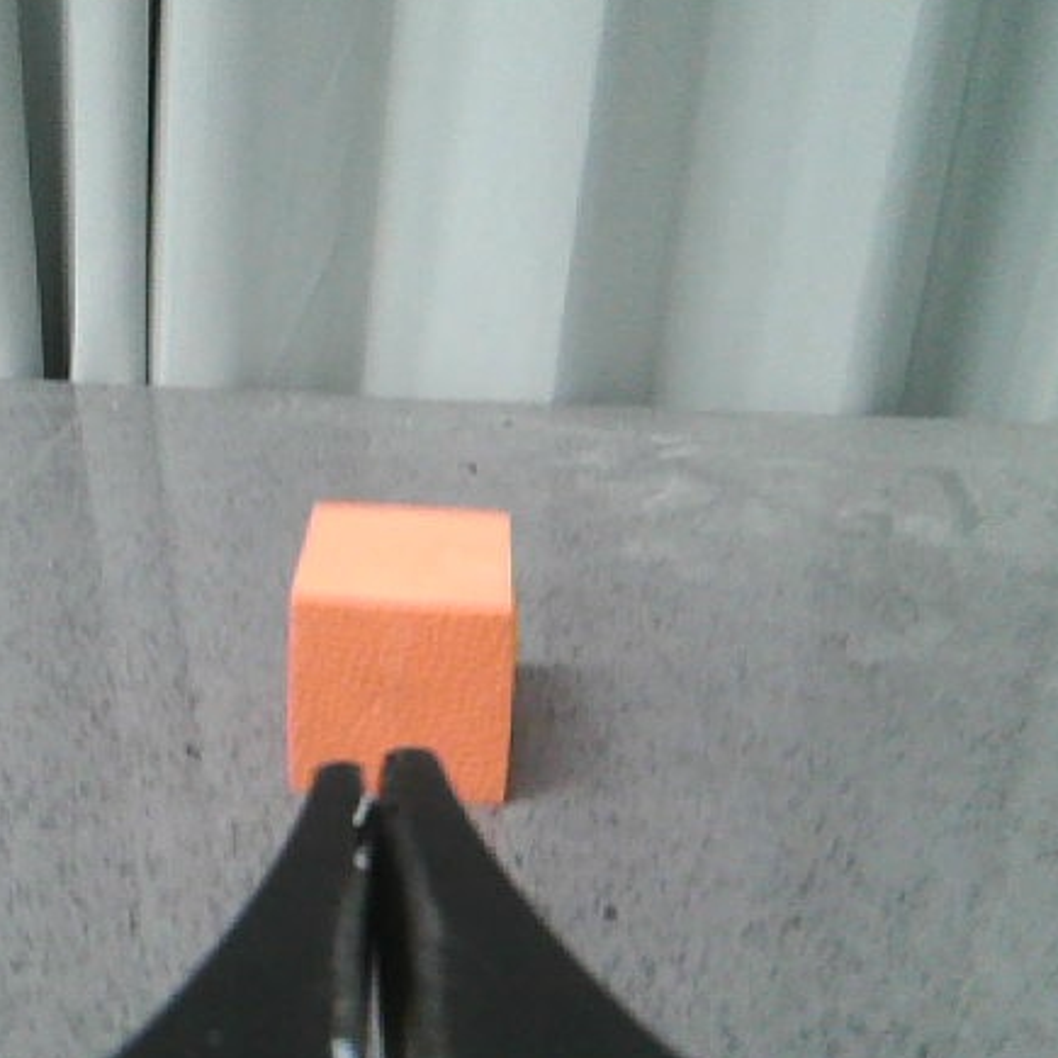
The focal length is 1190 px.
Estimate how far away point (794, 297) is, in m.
0.65
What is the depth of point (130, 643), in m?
0.40
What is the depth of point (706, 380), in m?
0.68
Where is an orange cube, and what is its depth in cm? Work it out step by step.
Location: (404, 589)
Edge pixels: (290, 645), (514, 657)
Apparent span = sqrt((514 - 290)**2 + (657 - 645)**2) = 224 px
True span ~ 5.7 cm
Distance = focal length * true span / apparent span = 1190 * 5.7 / 224 = 30.3 cm
